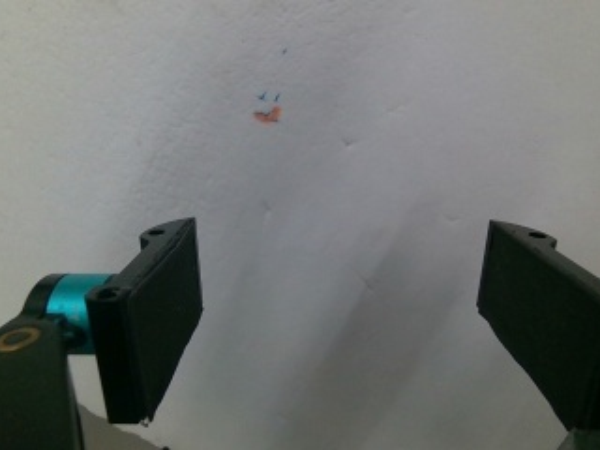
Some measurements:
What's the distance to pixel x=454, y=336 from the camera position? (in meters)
The camera is 0.141 meters from pixel x=454, y=336.
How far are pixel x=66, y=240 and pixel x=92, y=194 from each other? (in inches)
That's roughly 0.8 inches.
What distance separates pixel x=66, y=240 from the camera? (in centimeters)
Maybe 15.4 centimeters.
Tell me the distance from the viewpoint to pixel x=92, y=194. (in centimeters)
15.0 centimeters or so.
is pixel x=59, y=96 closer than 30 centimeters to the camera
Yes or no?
yes
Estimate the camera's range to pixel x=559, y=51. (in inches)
Its depth is about 5.0 inches.
